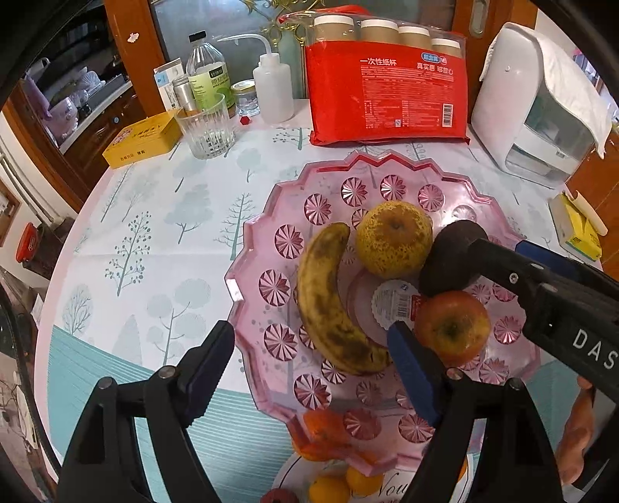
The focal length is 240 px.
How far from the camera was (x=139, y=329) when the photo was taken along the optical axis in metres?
0.213

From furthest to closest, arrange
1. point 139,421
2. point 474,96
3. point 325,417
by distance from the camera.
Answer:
1. point 474,96
2. point 139,421
3. point 325,417

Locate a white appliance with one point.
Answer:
(537,104)

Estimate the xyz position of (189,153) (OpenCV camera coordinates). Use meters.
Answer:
(-0.206, -0.191, 0.348)

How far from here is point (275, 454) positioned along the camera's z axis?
15.9cm

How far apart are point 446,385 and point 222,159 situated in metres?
0.379

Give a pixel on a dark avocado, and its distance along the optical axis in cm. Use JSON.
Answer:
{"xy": [444, 259], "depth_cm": 17.9}

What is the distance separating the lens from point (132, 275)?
0.244m

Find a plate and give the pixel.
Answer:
(295, 475)

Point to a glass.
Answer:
[206, 129]

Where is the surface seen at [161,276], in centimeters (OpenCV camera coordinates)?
(-17.1, 1.7, 24.1)

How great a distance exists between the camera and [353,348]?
16.1 cm

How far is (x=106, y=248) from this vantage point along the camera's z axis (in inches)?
10.47

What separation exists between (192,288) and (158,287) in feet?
0.160

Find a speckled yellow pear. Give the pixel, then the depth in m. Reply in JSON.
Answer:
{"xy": [393, 240], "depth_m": 0.180}

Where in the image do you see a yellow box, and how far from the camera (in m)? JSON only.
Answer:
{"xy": [142, 137], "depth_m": 0.320}

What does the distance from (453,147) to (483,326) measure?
0.346 m

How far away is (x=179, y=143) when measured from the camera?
0.368m

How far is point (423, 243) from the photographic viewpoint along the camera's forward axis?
17.8cm

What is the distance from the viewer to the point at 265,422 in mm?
174

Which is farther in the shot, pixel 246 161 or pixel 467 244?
pixel 246 161

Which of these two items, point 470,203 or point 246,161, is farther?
point 246,161

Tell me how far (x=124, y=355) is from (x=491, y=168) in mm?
623
